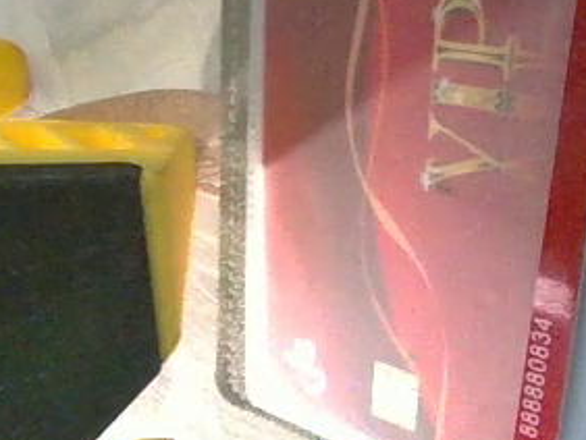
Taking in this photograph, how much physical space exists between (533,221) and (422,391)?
0.037 metres

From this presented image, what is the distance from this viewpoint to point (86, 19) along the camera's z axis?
178 mm

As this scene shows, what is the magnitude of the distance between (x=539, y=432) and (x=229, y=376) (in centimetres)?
7.5

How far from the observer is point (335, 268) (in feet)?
0.467

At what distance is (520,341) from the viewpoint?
122 millimetres

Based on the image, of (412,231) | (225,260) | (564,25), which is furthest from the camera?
(225,260)

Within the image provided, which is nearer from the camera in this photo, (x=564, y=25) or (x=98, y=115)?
(x=564, y=25)

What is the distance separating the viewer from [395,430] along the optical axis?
14.4cm

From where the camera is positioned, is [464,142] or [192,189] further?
[192,189]

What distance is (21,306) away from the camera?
10.3 cm

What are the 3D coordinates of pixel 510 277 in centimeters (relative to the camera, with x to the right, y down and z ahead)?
(3.1, 0.8, 12.0)

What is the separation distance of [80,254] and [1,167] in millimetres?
16

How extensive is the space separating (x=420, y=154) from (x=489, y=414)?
0.042m

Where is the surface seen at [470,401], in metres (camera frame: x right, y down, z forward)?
(0.028, 0.028, 0.131)

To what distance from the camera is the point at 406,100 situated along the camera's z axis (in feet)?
0.405

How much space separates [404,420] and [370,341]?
1.4 cm

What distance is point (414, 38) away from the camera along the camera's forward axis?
0.120 metres

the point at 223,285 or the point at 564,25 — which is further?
the point at 223,285

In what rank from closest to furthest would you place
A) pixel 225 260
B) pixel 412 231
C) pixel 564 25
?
pixel 564 25 → pixel 412 231 → pixel 225 260

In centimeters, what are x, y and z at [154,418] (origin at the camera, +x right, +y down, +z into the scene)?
(-3.4, 4.9, 20.4)

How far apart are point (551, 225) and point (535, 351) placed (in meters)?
0.020

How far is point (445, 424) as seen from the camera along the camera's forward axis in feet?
0.447

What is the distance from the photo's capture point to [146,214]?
11.5 centimetres
